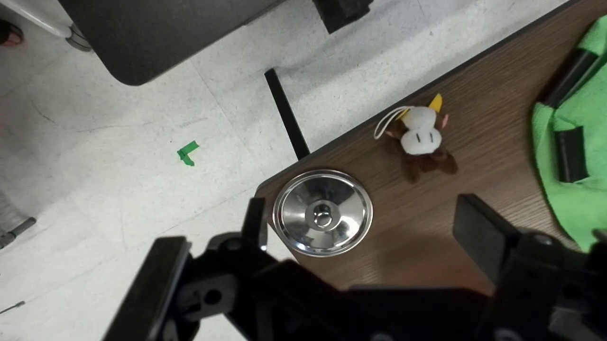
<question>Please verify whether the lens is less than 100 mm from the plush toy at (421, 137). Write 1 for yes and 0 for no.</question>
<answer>0</answer>
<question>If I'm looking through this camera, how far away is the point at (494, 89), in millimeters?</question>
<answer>291</answer>
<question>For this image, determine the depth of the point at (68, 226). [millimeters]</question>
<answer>1228</answer>
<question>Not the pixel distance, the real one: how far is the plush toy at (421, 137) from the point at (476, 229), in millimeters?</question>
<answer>148</answer>
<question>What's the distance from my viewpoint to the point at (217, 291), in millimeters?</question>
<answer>101</answer>
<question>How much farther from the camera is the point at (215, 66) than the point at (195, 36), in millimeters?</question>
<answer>751</answer>
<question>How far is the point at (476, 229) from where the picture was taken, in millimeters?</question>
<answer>136</answer>
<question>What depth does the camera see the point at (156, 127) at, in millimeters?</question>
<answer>1080</answer>
